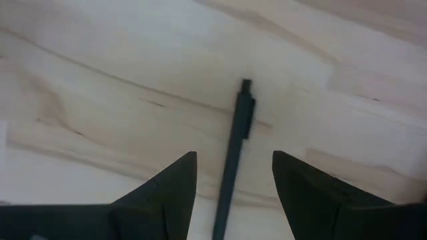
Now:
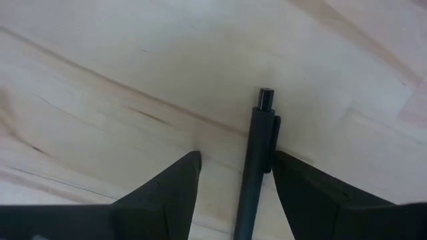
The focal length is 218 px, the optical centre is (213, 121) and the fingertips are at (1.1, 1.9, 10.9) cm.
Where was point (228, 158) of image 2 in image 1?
[213, 130]
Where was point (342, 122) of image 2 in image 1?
[291, 96]
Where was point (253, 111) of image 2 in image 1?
[238, 94]
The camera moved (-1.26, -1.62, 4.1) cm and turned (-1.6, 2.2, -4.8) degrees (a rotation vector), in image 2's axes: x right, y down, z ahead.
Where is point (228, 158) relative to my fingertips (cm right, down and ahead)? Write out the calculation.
In image 1: (213, 130)
Lens distortion: small
Corrected for the turn = (213, 130) rotated by (1.6, -2.2, 4.8) degrees = (204, 124)
Shift in y = 124 - 158 = -34 px
Pixels from centre = 124 - 121 = 3 px
Depth = (focal length · move down - pixels from centre · move ahead) / shift = (218 · (-1.62) - 3 · 4.1) / (-34) = (-353.16 - 12.3) / (-34) = -365.46 / (-34) = 10.7 cm
Right of the camera = (x - centre x) · depth / focal length = (228 - 213) · 10.7 / 218 = 0.7 cm
Down from the camera = (y - centre y) · depth / focal length = (158 - 121) · 10.7 / 218 = 1.8 cm
From the fingertips = (right, down, depth) - fingertips = (0.7, 1.8, 10.7) - (1.1, 1.9, 10.9) = (-0.4, -0.1, -0.2) cm
Would the fingertips close on that exact spot? yes
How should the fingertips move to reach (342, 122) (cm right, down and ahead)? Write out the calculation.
In image 1: (291, 96)
Lens distortion: small
Corrected for the turn = (291, 96) rotated by (1.6, -2.2, 4.8) degrees = (284, 96)
Shift in x = 284 - 342 = -58 px
Pixels from centre = 284 - 213 = 71 px
Depth = (focal length · move right - pixels from centre · move ahead) / shift = (218 · (-1.26) - 71 · 4.1) / (-58) = (-274.68 - 291.1) / (-58) = -565.78 / (-58) = 9.8 cm
Right of the camera = (x - centre x) · depth / focal length = (342 - 213) · 9.8 / 218 = 5.8 cm
Down from the camera = (y - centre y) · depth / focal length = (122 - 121) · 9.8 / 218 = 0.0 cm
From the fingertips = (right, down, depth) - fingertips = (5.8, 0.0, 9.8) - (1.1, 1.9, 10.9) = (4.7, -1.9, -1.1) cm
Would the fingertips close on that exact spot? no
